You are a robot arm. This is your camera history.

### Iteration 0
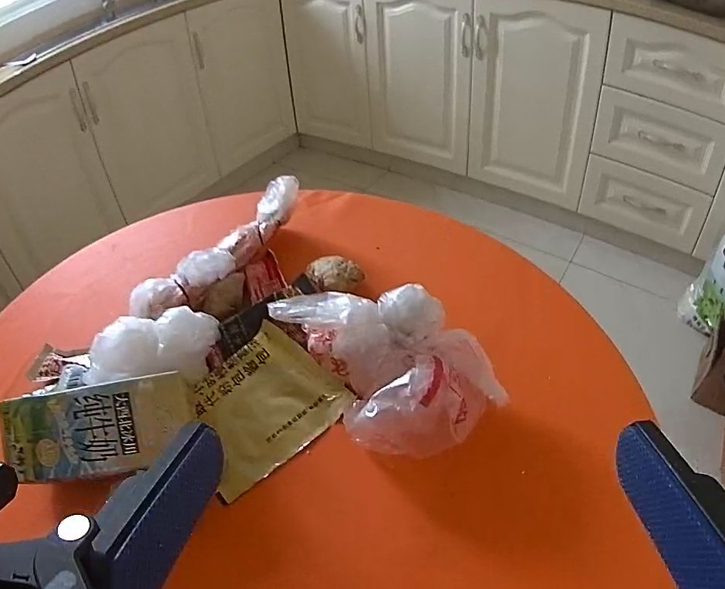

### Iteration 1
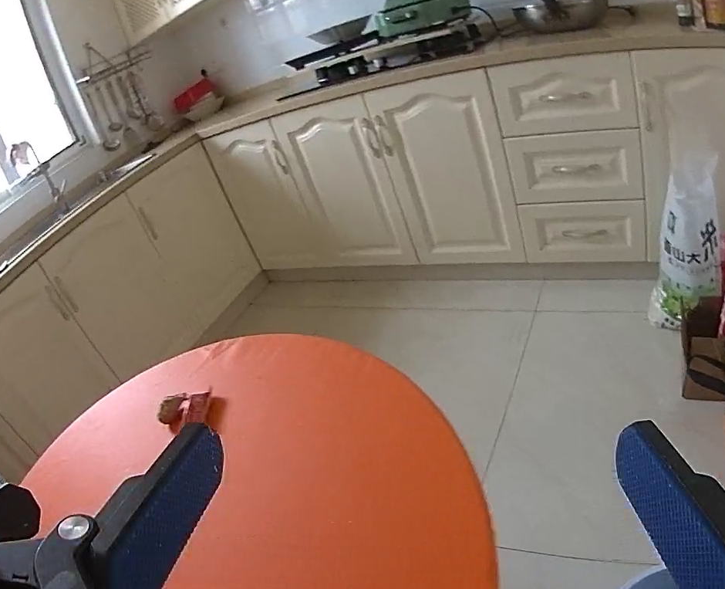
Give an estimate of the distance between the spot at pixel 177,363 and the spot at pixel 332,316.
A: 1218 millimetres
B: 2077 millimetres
A

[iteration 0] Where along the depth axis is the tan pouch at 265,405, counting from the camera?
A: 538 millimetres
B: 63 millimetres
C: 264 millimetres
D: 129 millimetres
C

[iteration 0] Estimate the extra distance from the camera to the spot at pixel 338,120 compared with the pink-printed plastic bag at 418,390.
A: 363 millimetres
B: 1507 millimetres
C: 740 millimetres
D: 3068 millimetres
B

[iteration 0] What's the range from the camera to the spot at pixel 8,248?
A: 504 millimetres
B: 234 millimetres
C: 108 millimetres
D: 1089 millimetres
D

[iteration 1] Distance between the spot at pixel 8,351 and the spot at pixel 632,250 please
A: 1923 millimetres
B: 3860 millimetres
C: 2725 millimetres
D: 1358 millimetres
A

